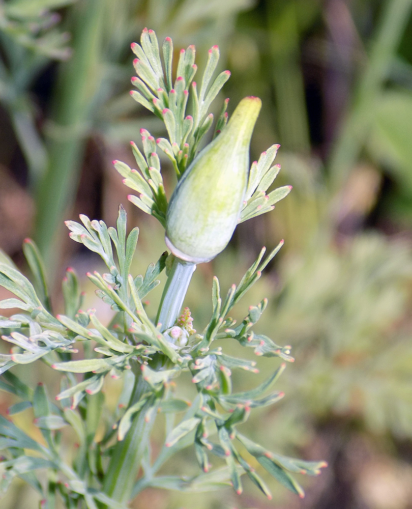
Physically, the bud sepal sheath at (212,191) is about 2.9 cm in length.
From the image, the width of the bud sepal sheath at (212,191) is estimated at 1.1 cm.
In this image, the depth of the bud sepal sheath at (212,191) is roughly 12.2 cm.
